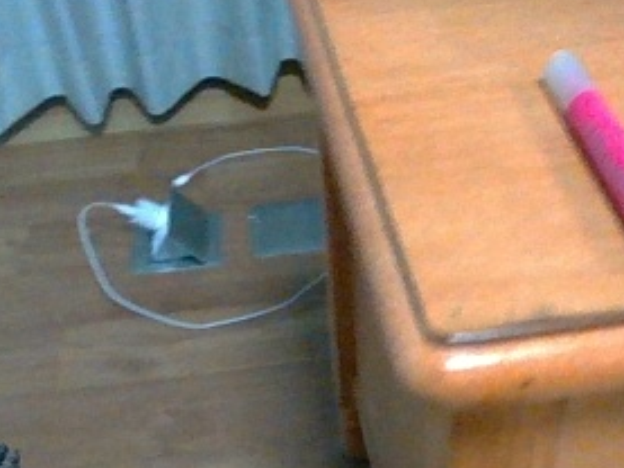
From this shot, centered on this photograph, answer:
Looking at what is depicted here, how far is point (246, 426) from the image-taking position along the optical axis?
968 millimetres

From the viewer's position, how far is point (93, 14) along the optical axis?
1447 mm

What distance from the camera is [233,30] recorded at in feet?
4.904

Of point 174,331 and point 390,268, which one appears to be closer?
point 390,268

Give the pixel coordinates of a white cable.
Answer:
[152,217]

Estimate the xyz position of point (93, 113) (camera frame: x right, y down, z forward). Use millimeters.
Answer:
(-370, -202, 1537)

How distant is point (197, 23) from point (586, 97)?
1179 millimetres

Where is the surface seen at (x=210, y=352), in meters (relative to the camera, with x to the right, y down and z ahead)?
(-0.122, 0.143, 1.073)

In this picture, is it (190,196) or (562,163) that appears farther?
(190,196)

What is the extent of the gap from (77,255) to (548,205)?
3.333ft

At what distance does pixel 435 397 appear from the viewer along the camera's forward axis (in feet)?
0.910

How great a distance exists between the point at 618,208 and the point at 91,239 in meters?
1.049

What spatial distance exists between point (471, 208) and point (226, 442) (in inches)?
26.68

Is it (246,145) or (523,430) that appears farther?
(246,145)

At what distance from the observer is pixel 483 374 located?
0.275m

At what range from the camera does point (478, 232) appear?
0.320 m

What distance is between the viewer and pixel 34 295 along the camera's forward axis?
1186mm

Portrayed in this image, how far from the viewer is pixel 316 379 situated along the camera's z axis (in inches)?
40.15
